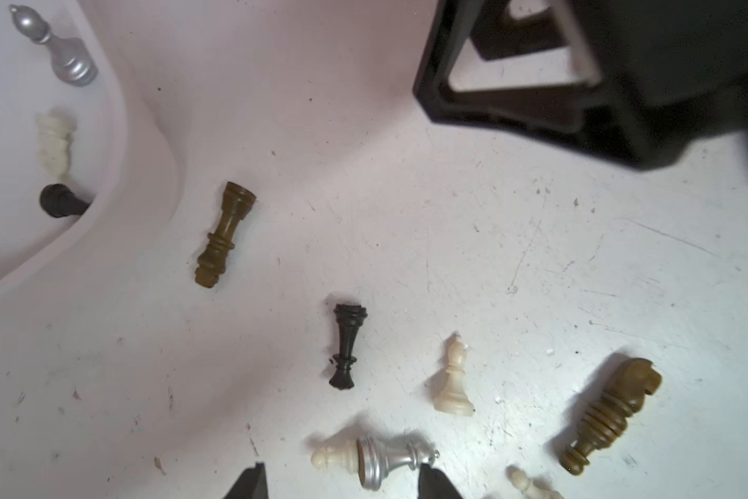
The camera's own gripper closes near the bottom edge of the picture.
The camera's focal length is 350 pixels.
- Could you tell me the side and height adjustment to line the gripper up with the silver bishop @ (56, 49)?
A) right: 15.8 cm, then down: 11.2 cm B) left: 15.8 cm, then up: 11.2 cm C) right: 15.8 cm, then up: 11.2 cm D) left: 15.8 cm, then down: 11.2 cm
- B
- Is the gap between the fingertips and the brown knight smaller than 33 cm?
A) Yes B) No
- A
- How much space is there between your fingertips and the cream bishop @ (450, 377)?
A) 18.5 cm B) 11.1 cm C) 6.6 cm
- B
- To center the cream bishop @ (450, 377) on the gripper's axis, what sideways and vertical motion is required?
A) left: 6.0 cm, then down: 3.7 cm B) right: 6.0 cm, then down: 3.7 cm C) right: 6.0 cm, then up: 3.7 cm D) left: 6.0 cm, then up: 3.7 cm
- B
